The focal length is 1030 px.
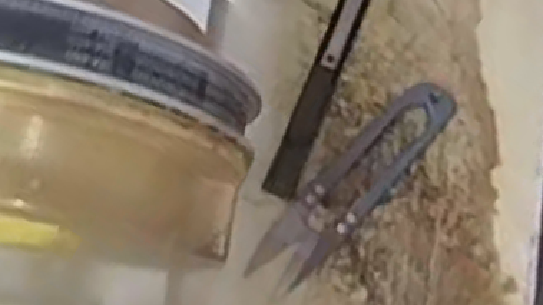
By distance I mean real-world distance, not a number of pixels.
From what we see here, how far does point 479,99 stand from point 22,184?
9.55 inches

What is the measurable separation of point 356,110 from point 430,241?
56 millimetres

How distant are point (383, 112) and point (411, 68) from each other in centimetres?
2.2

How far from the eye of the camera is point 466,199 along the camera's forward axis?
389mm

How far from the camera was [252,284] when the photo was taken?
37.6cm

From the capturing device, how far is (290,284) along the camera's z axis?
37.8 centimetres

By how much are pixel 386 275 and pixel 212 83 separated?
18.4 cm

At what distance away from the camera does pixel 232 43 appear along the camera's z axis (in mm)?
395

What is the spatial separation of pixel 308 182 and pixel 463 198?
2.30 inches

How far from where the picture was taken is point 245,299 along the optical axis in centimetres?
37.4

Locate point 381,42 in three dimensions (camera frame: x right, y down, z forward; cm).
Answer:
(4.3, -4.3, 40.1)

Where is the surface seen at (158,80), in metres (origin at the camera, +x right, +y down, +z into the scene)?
(-0.023, -0.014, 0.204)

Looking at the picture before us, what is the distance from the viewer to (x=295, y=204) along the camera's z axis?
1.264ft

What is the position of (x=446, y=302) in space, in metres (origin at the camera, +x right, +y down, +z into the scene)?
(0.064, 0.055, 0.381)

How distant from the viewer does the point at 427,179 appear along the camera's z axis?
39.1 cm

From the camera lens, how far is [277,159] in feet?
1.28

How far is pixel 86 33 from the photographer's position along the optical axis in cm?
19.4

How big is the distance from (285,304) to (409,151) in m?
0.07
